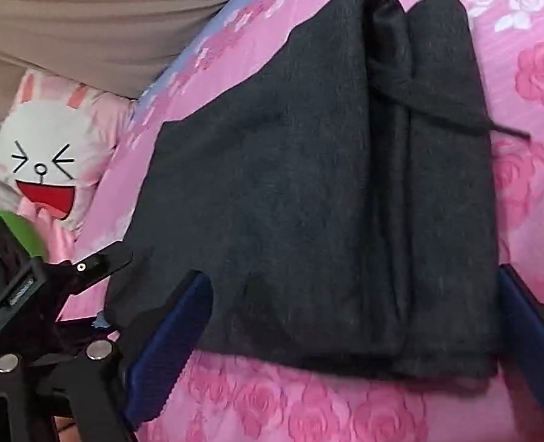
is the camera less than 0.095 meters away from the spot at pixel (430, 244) No.
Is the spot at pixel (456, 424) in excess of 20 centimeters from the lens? No.
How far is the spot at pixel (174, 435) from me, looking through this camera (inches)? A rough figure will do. Approximately 9 inches.
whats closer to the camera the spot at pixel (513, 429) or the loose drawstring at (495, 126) The spot at pixel (513, 429).
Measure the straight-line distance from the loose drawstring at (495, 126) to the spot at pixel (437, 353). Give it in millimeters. Approximately 87 millimeters.
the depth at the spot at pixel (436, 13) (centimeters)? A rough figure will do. Approximately 15 centimeters.
